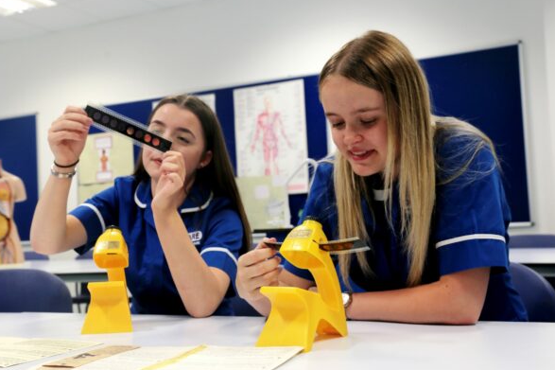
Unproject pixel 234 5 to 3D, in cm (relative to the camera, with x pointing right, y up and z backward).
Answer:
(-36, 149, -490)

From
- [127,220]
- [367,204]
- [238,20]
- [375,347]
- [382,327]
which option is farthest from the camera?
[238,20]

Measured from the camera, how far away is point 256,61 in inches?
190

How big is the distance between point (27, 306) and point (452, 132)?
4.52 feet

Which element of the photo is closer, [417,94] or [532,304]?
[417,94]

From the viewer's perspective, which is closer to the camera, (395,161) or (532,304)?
(395,161)

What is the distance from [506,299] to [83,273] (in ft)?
7.42

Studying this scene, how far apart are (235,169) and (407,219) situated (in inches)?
148

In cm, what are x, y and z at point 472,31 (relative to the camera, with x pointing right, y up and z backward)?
(135, 106, -412)

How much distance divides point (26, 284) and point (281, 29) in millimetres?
3361

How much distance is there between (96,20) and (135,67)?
1.92 feet

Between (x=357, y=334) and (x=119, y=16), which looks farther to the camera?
(x=119, y=16)

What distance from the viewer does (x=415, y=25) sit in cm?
428

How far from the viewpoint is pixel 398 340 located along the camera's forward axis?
968 millimetres

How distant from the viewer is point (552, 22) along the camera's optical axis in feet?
12.6

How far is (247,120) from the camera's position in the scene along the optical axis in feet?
15.9

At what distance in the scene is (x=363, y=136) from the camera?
118 cm

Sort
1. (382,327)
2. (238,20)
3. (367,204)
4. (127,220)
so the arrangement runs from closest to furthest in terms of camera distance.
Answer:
1. (382,327)
2. (367,204)
3. (127,220)
4. (238,20)

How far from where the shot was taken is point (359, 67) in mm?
1166

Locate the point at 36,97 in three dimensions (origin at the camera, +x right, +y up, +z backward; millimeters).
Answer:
(-2365, 853, -5751)

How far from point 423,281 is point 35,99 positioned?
5335mm

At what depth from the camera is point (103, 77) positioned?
5459 millimetres

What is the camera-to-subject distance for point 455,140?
1237 millimetres
